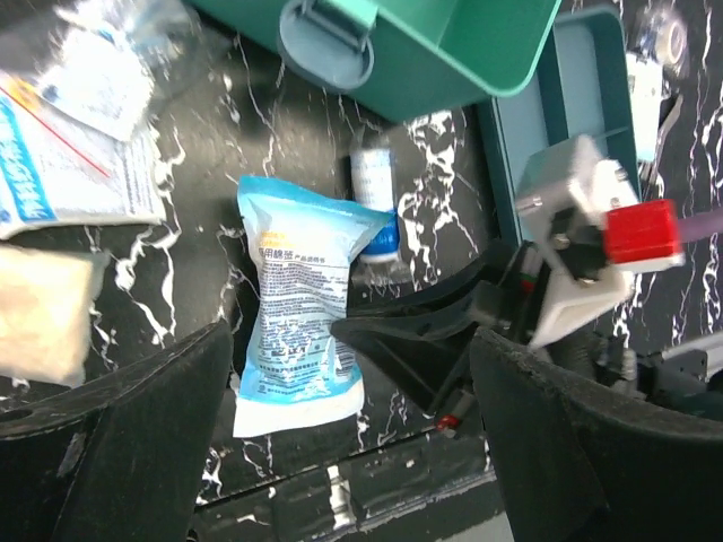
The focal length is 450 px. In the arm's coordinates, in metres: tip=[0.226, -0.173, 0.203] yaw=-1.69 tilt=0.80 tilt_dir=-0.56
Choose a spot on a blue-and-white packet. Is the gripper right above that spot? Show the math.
Blue-and-white packet: pixel (299, 306)
Spot straight below the gripper: (267, 275)
Gap right in the picture: about 0.019 m
Gap up in the picture: about -0.020 m
Picture right, in the arm's axes = (cos(yaw), sin(yaw)) = (cos(-1.69), sin(-1.69)) = (-0.119, -0.993)
Picture up, in the arm's axes = (-sin(yaw), cos(yaw)) = (0.993, -0.119)
Move = gap right * picture right + gap up * picture up = 0.019 * (-0.119, -0.993) + (-0.020) * (0.993, -0.119) = (-0.022, -0.016) m
Target = tip + move = (0.226, -0.173) + (-0.022, -0.016) = (0.204, -0.189) m
Length of the move = sqrt((-0.022)^2 + (-0.016)^2) = 0.027 m
Lined up (within 0.02 m)? 0.027 >= 0.02, so no
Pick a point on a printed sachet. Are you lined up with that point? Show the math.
Printed sachet: pixel (68, 169)
Spot straight below the gripper: (267, 275)
Gap right in the picture: about -0.103 m
Gap up in the picture: about 0.060 m
Picture right, in the arm's axes = (cos(yaw), sin(yaw)) = (cos(-1.69), sin(-1.69)) = (-0.119, -0.993)
Picture up, in the arm's axes = (-sin(yaw), cos(yaw)) = (0.993, -0.119)
Move = gap right * picture right + gap up * picture up = -0.103 * (-0.119, -0.993) + 0.060 * (0.993, -0.119) = (0.072, 0.095) m
Target = tip + move = (0.226, -0.173) + (0.072, 0.095) = (0.298, -0.078) m
Length of the move = sqrt(0.072^2 + 0.095^2) = 0.119 m
Lined up (within 0.02 m)? 0.119 >= 0.02, so no
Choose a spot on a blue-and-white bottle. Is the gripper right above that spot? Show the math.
Blue-and-white bottle: pixel (373, 192)
Spot straight below the gripper: (267, 275)
Gap right in the picture: about 0.089 m
Gap up in the picture: about 0.049 m
Picture right, in the arm's axes = (cos(yaw), sin(yaw)) = (cos(-1.69), sin(-1.69)) = (-0.119, -0.993)
Picture up, in the arm's axes = (-sin(yaw), cos(yaw)) = (0.993, -0.119)
Move = gap right * picture right + gap up * picture up = 0.089 * (-0.119, -0.993) + 0.049 * (0.993, -0.119) = (0.038, -0.094) m
Target = tip + move = (0.226, -0.173) + (0.038, -0.094) = (0.264, -0.267) m
Length of the move = sqrt(0.038^2 + (-0.094)^2) = 0.101 m
Lined up (within 0.02 m)? 0.101 >= 0.02, so no
